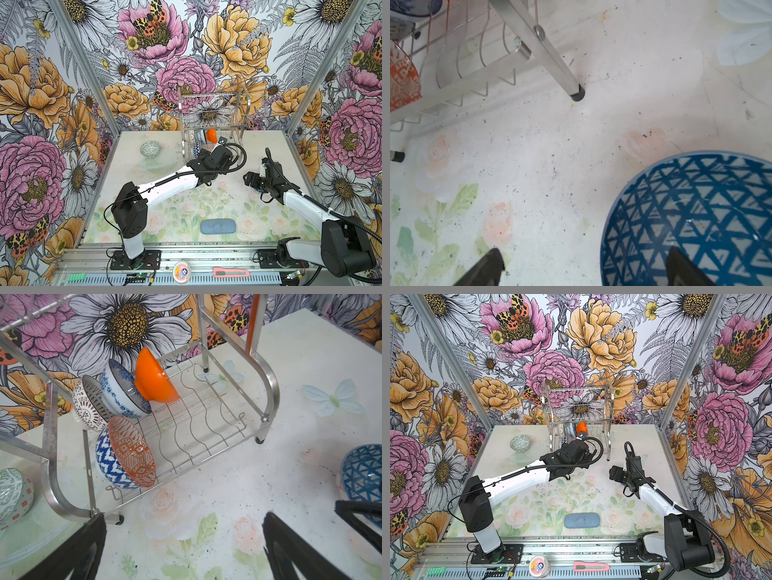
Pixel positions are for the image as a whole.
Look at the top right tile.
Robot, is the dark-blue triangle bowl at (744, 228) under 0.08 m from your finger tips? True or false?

False

